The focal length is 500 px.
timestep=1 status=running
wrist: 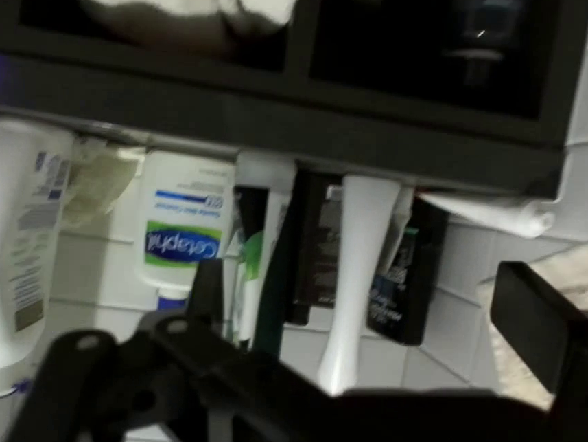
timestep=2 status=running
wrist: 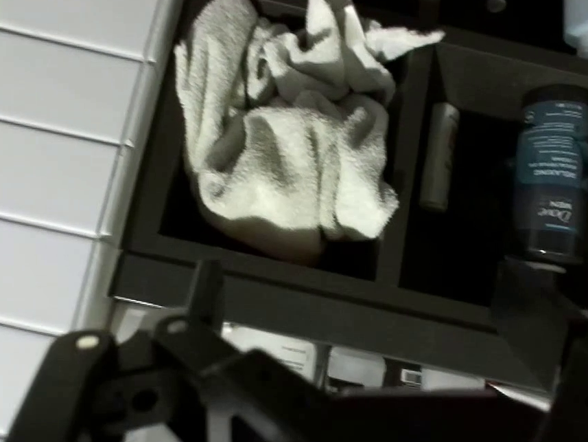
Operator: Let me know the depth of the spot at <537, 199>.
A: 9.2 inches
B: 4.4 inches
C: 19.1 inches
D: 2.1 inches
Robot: C
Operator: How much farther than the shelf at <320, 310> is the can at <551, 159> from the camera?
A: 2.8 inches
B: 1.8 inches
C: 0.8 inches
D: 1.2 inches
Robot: A
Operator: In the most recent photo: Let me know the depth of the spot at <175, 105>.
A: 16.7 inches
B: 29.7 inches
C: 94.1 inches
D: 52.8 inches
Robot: A
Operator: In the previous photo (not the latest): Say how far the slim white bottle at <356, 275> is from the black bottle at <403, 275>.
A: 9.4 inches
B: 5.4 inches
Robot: B
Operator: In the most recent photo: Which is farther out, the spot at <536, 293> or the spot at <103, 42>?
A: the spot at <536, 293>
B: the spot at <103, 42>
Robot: B
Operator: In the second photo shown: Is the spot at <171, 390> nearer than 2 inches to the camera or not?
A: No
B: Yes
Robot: A
